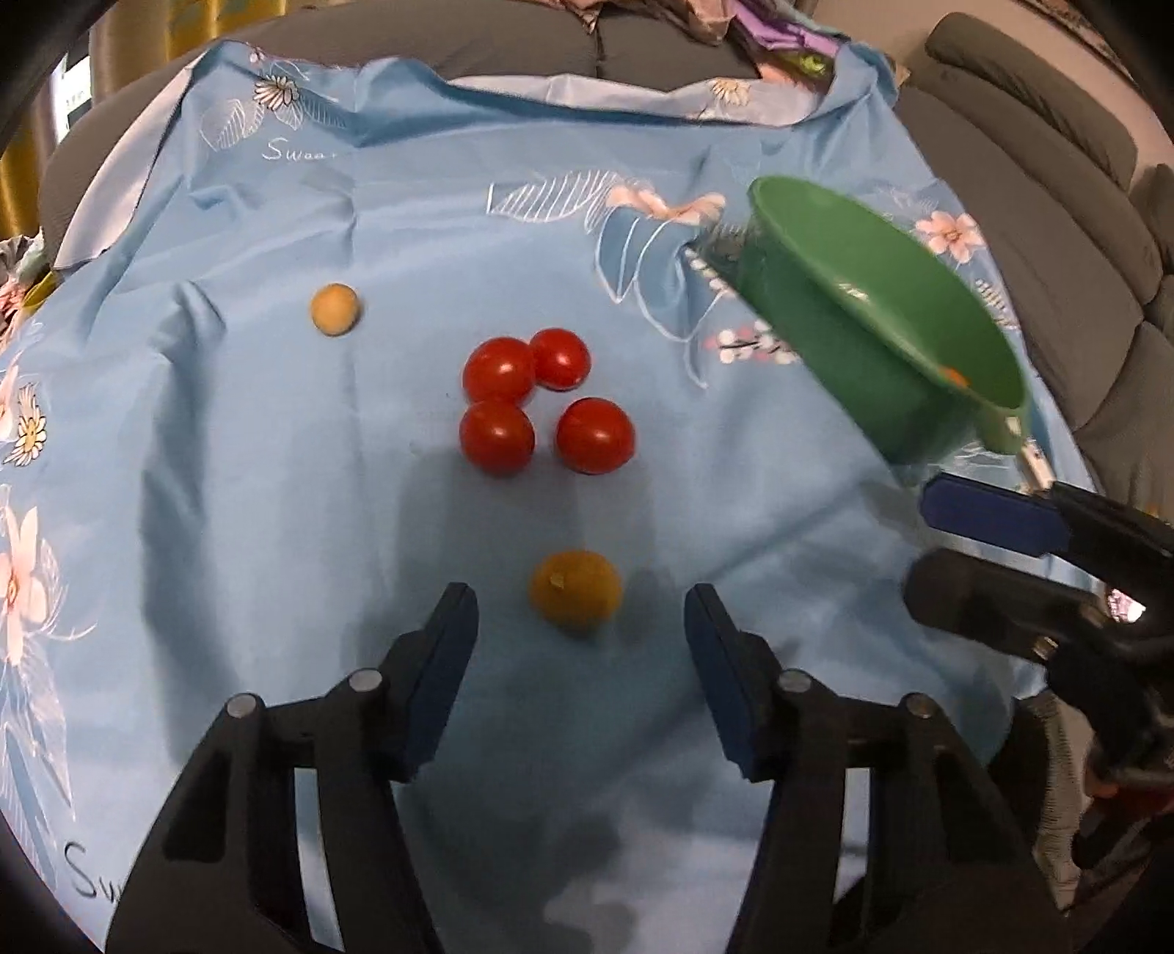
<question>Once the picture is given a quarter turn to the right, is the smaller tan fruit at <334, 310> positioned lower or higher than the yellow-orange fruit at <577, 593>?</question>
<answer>Higher</answer>
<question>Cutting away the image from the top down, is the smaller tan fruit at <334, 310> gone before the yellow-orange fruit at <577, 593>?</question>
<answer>Yes</answer>
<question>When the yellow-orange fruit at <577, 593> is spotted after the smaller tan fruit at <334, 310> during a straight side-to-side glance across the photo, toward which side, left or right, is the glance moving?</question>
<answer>Right</answer>
